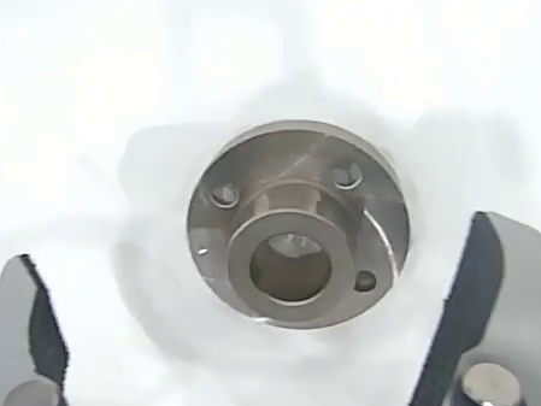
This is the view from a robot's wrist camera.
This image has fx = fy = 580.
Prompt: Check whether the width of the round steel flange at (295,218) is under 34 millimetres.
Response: nope

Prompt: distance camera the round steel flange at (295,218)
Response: about 0.127 metres

